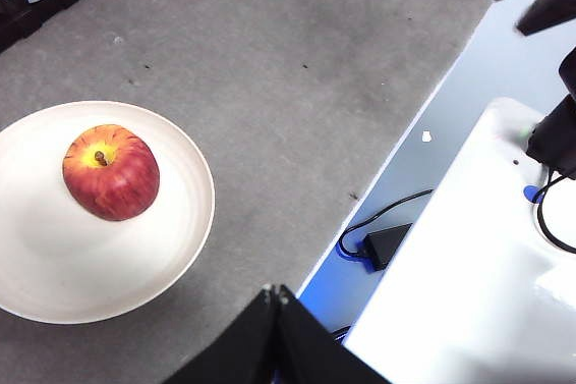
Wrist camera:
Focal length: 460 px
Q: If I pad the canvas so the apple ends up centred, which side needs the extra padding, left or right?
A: left
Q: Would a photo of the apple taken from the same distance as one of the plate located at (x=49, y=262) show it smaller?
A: yes
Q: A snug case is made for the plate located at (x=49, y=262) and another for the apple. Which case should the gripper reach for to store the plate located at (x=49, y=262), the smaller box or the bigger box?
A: the bigger box
